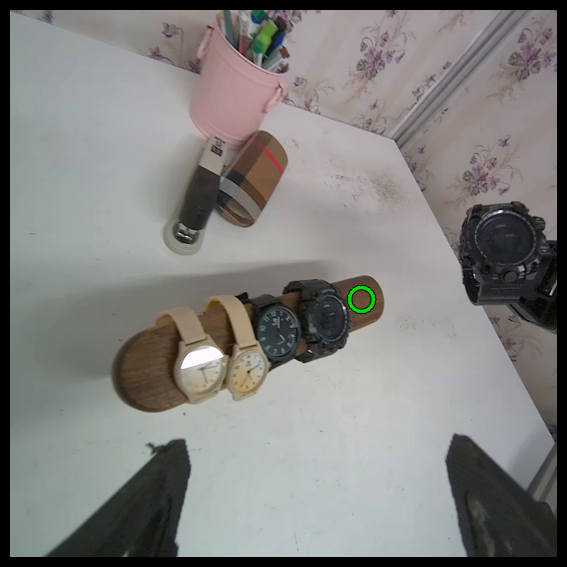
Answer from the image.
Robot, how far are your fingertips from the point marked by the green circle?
0.229 m
